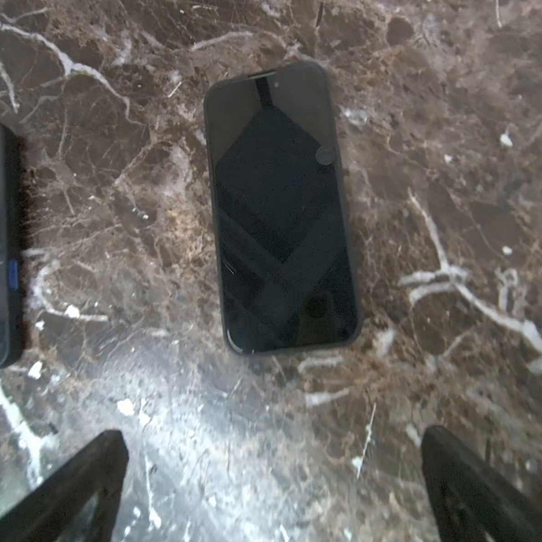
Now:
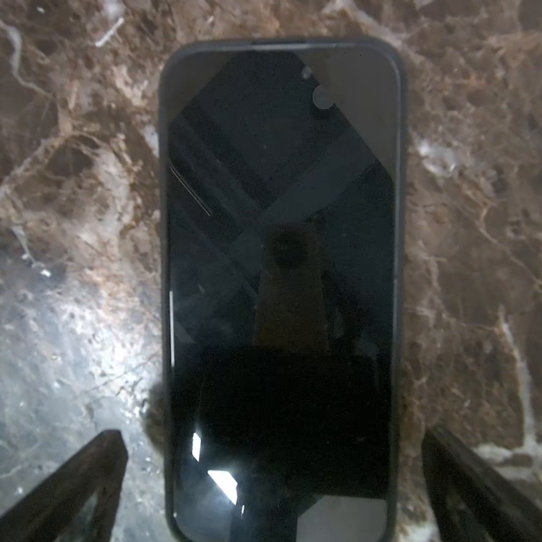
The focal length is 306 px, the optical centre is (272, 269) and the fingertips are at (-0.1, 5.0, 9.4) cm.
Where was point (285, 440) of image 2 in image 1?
[289, 278]
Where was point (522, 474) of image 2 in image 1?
[444, 287]
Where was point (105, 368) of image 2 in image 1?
[181, 264]
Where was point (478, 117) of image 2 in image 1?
[375, 91]
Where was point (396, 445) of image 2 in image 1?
[359, 281]
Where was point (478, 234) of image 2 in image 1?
[387, 151]
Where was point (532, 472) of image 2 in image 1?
[450, 284]
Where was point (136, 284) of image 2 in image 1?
[196, 213]
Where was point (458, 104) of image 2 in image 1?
[363, 87]
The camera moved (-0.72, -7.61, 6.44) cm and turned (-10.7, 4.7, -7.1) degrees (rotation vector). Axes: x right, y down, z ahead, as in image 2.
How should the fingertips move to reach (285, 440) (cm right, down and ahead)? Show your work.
Match in image 1: (289, 278)
Lens distortion: small
Without the rotation = (289, 278) rotated by (10.7, -4.7, 7.1) degrees = (266, 221)
Disparity in y = 221 − 440 = -219 px
Pixels from centre = 221 − 269 = -48 px
Depth = (focal length × move down − pixels from centre × move ahead) ÷ disparity = (306 × (-7.61) − (-48) × 6.44) ÷ (-219) = (-2328.66 − (-309.12)) ÷ (-219) = -2019.54 ÷ (-219) = 9.2 cm
Right of the camera ≈ 0.4 cm
Down from the camera ≈ 4.8 cm
From the fingertips = (right, down, depth) − fingertips = (0.4, 4.8, 9.2) − (-0.1, 5.0, 9.4) = (0.5, -0.2, -0.2) cm
Would the fingertips close on that exact spot? yes
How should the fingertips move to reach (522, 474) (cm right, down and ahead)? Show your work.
Match in image 1: (444, 287)
Lens distortion: small
Without the rotation = (444, 287) rotated by (10.7, -4.7, 7.1) degrees = (413, 249)
Disparity in y = 249 − 474 = -225 px
Pixels from centre = 249 − 269 = -20 px
Depth = (focal length × move down − pixels from centre × move ahead) ÷ disparity = (306 × (-7.61) − (-20) × 6.44) ÷ (-225) = (-2328.66 − (-128.8)) ÷ (-225) = -2199.86 ÷ (-225) = 9.8 cm
Right of the camera ≈ 8.0 cm
Down from the camera ≈ 6.2 cm
From the fingertips = (right, down, depth) − fingertips = (8.0, 6.2, 9.8) − (-0.1, 5.0, 9.4) = (8.1, 1.2, 0.4) cm
Would the fingertips close on that exact spot? no
